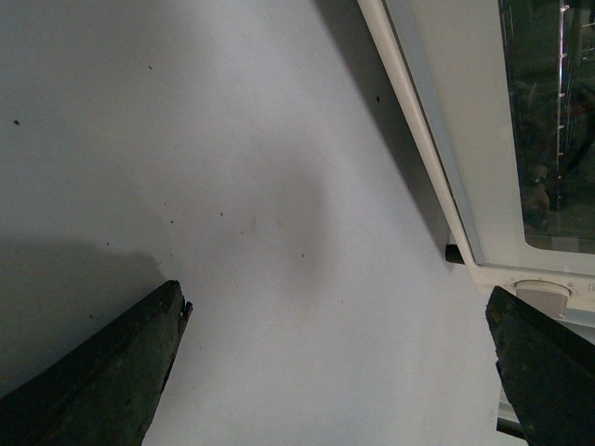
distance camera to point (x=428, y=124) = 16.5 cm
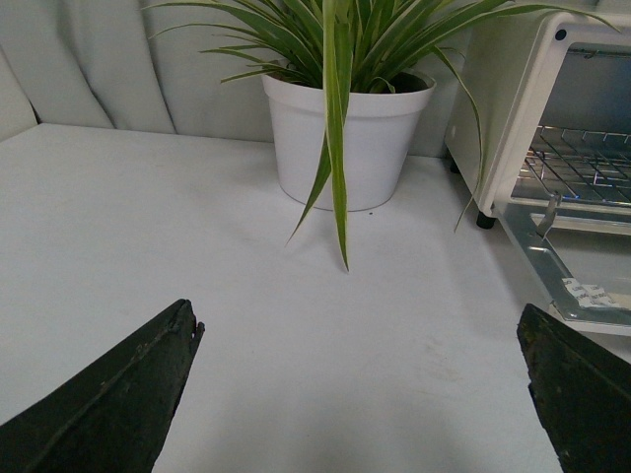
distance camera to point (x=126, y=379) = 7.0 cm
